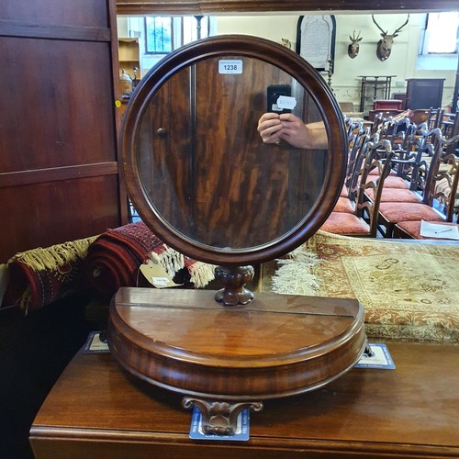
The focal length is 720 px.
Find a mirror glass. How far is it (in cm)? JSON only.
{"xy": [226, 153], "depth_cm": 131.2}
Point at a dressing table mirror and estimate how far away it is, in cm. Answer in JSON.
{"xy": [232, 229], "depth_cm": 134.1}
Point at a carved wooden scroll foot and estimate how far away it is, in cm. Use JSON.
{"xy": [220, 414], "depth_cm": 123.9}
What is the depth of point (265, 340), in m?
1.284
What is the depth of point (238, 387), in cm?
123.5
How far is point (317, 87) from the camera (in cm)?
124.2
